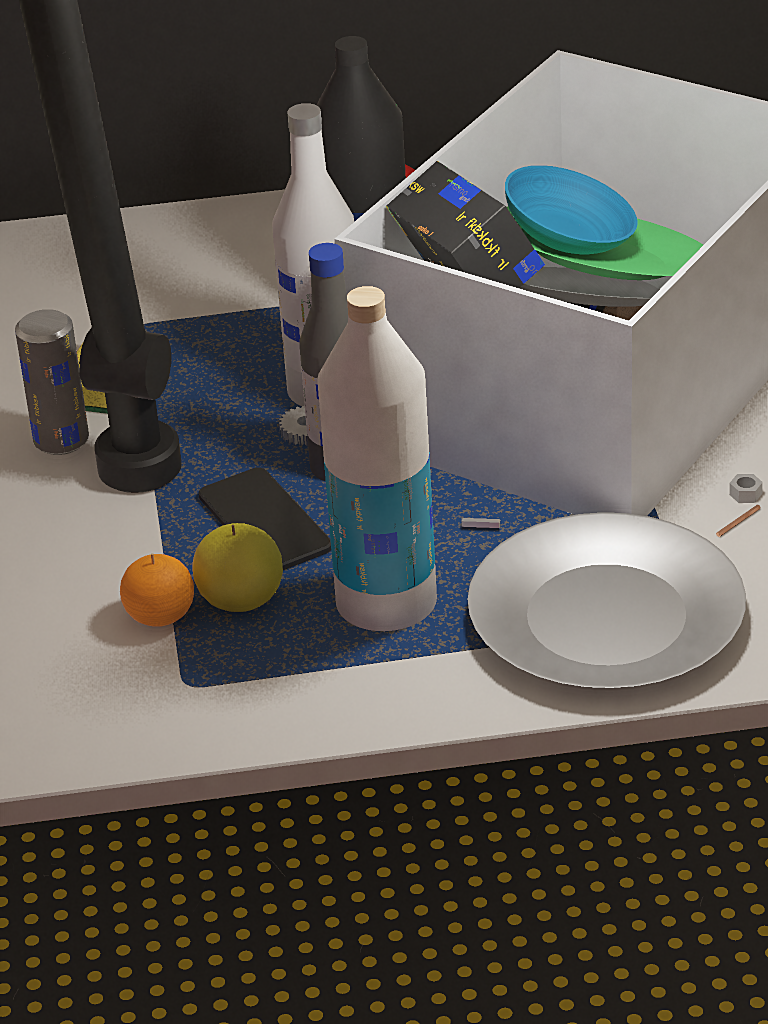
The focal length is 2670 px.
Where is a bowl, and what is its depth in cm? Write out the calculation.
Location: (568, 209)
Opposite edges: (505, 190), (632, 232)
Apparent size = √((632 - 505)² + (232 - 190)²) = 134 px
True size ≈ 12.4 cm
Distance from the camera = focal length · true size / apparent size = 2670 · 12.4 / 134 = 247.1 cm
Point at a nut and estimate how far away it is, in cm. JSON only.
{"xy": [745, 488], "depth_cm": 239.2}
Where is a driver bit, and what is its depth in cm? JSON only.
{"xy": [738, 520], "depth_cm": 237.1}
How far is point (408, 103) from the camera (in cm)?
292.1
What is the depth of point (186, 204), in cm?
286.9
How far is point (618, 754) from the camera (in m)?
3.12
